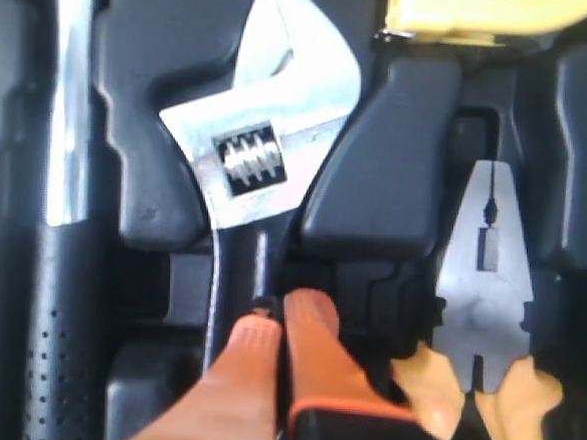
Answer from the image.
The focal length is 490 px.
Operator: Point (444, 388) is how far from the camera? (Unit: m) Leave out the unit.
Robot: 0.139
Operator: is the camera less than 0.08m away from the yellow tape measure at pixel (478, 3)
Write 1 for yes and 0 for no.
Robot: 0
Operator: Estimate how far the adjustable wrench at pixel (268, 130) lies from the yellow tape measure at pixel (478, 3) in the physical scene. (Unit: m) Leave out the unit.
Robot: 0.058
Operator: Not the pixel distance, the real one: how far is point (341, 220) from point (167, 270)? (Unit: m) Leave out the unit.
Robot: 0.054
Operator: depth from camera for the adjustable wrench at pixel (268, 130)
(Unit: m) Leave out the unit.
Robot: 0.130
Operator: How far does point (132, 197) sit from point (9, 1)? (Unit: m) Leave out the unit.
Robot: 0.056
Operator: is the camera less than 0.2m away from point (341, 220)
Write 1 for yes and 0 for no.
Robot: 1
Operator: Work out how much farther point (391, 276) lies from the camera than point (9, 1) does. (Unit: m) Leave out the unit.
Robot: 0.026
